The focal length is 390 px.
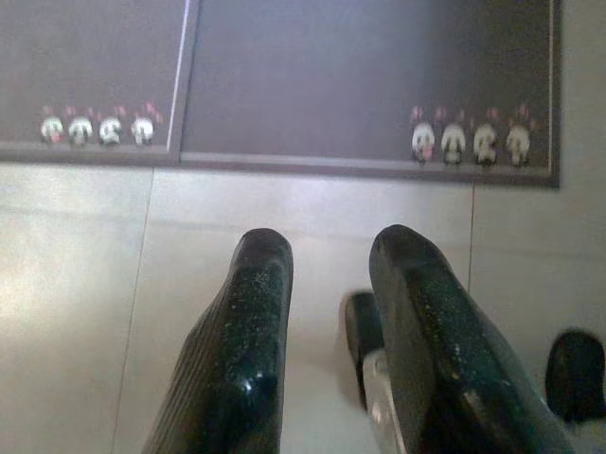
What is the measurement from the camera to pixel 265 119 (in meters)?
0.655

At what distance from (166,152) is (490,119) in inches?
21.65

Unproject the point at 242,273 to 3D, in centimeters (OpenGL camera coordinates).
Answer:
(-1.2, -0.9, -7.2)

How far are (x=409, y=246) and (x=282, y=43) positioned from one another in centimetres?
66.9

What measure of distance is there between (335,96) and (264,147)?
0.148 metres

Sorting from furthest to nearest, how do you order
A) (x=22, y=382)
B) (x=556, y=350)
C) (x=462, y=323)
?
(x=22, y=382) → (x=556, y=350) → (x=462, y=323)

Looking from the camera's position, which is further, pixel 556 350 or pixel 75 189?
pixel 75 189

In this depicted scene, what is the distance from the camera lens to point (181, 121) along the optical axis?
67.1cm

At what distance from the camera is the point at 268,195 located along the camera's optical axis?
2.110 feet

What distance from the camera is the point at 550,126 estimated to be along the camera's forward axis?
1.986 ft

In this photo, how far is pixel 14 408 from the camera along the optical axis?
658mm

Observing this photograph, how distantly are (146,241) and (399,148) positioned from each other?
1.509 ft

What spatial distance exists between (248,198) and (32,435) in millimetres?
551

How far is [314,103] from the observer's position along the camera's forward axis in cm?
64.8

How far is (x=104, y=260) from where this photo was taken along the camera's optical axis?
668mm

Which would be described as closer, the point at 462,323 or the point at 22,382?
the point at 462,323

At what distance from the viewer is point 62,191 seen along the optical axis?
69.2cm

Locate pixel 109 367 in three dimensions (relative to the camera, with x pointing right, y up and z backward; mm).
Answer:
(-338, -242, -646)

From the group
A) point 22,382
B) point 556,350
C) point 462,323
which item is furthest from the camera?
point 22,382

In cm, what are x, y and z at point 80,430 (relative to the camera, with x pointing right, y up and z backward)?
(-38.5, -34.8, -63.9)

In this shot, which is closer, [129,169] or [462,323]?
[462,323]

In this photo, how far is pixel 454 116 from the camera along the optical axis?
0.622 meters

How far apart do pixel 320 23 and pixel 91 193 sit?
50.8cm
